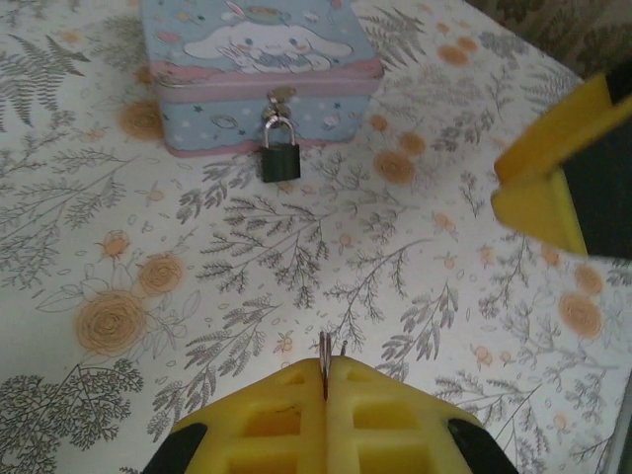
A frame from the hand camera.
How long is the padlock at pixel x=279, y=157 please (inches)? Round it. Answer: 2 inches.
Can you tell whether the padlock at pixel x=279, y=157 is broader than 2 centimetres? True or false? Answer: true
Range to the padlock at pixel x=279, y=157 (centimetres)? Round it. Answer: The camera is 30 centimetres from the padlock at pixel x=279, y=157.
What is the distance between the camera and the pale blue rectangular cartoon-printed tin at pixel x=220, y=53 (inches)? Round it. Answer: It's 11 inches away.
